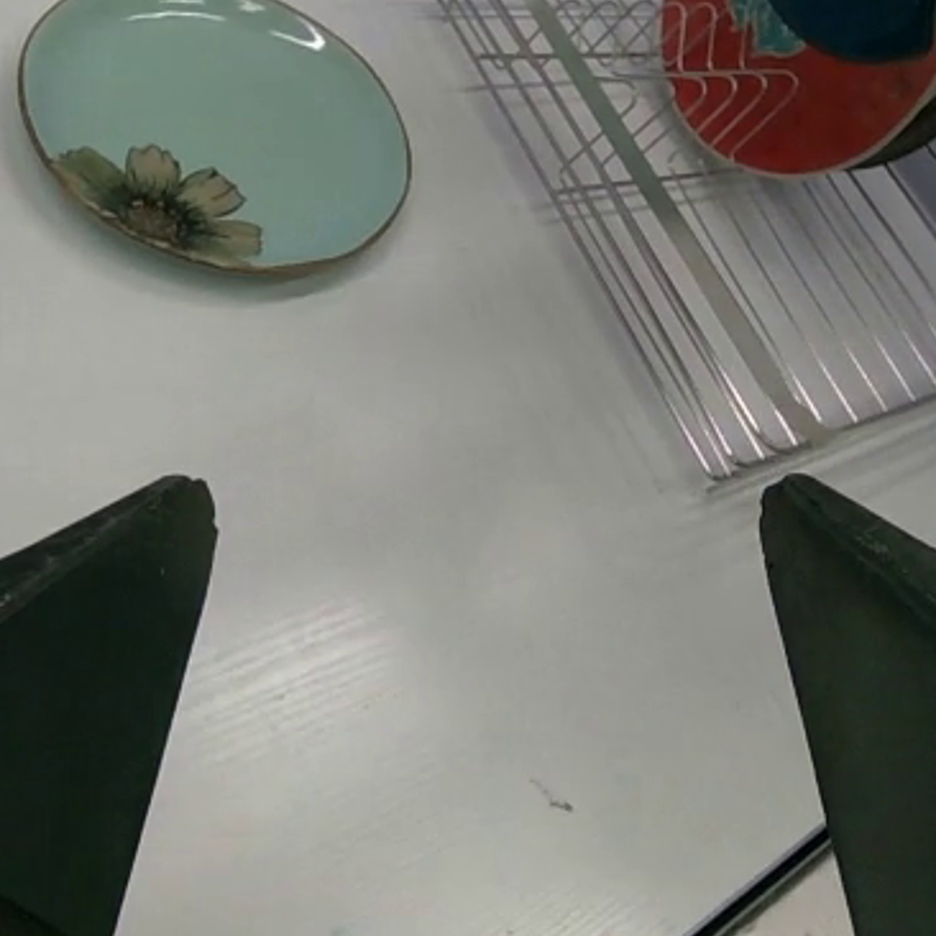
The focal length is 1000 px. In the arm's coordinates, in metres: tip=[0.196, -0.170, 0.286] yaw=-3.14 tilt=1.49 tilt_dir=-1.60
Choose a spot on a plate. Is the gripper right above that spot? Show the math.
Plate: pixel (203, 118)
Where the gripper would land: (192, 821)
Gap right in the picture: about -0.057 m
Gap up in the picture: about 0.335 m
Picture right, in the arm's axes = (cos(yaw), sin(yaw)) = (cos(-3.14), sin(-3.14)) = (-1.000, -0.002)
Picture up, in the arm's axes = (-sin(yaw), cos(yaw)) = (0.002, -1.000)
Move = gap right * picture right + gap up * picture up = -0.057 * (-1.000, -0.002) + 0.335 * (0.002, -1.000) = (0.058, -0.335) m
New position = tip + move = (0.196, -0.170) + (0.058, -0.335) = (0.254, -0.505) m
Distance to move = sqrt(0.058^2 + (-0.335)^2) = 0.340 m
Lined up (within 0.02 m)? 0.340 >= 0.02, so no
